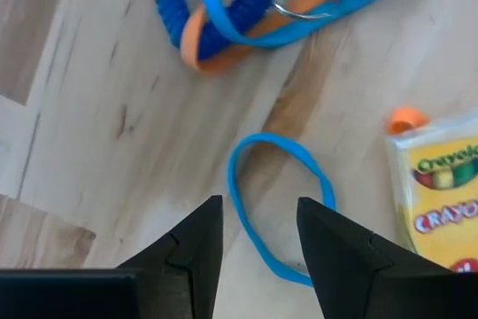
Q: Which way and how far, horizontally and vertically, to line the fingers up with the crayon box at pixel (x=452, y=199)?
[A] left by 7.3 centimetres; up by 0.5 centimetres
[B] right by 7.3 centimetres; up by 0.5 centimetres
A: B
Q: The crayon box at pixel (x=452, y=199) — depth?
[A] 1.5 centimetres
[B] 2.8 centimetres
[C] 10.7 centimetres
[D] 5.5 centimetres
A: C
